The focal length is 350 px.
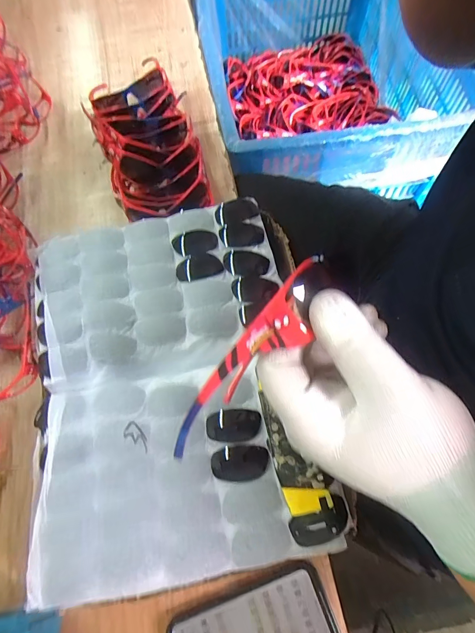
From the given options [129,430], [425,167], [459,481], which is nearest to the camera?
[459,481]

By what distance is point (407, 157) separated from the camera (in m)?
0.662

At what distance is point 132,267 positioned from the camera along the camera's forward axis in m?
0.428

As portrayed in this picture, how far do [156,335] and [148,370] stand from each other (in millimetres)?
40

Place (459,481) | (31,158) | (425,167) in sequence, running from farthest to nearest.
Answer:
(425,167) → (31,158) → (459,481)

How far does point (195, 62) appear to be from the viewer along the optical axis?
27.51 inches

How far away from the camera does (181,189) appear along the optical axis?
19.71 inches

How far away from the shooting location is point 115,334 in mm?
395

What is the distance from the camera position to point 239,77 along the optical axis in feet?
3.386

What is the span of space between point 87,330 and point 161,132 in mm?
322

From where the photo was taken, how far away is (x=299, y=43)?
1.139m

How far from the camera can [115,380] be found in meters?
0.388

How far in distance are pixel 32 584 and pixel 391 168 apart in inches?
31.38

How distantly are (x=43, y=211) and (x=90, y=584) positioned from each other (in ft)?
1.659

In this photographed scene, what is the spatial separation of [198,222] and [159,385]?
208mm

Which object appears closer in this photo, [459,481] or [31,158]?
[459,481]

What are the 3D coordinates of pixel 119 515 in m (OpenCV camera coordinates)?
(-0.110, 0.186, 0.328)

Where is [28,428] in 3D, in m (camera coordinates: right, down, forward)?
(-0.267, 0.144, 0.449)

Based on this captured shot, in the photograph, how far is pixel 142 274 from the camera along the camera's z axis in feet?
1.397

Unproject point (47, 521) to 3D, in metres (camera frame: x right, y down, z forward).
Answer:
(-0.175, 0.190, 0.325)

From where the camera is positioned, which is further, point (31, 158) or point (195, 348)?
point (31, 158)

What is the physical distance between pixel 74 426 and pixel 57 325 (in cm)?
11.7

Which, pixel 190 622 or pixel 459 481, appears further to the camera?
pixel 190 622
